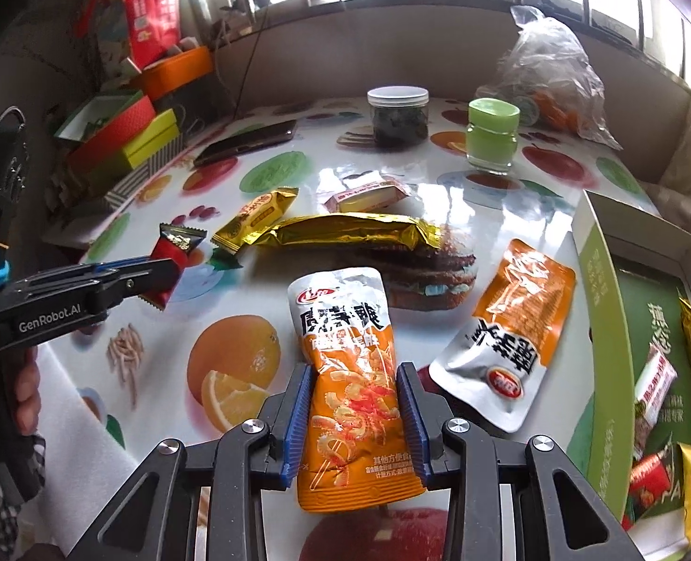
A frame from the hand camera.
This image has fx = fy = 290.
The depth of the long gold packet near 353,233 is 18.1 centimetres.
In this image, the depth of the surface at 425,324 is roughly 15.0 centimetres.
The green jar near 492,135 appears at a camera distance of 21.8 centimetres.
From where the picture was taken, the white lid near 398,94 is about 26.5 centimetres away.
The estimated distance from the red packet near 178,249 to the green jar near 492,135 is 27.6 centimetres.
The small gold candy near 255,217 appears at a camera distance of 21.6 centimetres.
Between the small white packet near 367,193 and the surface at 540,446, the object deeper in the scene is the small white packet near 367,193.
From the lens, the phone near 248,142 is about 36.3 centimetres away.
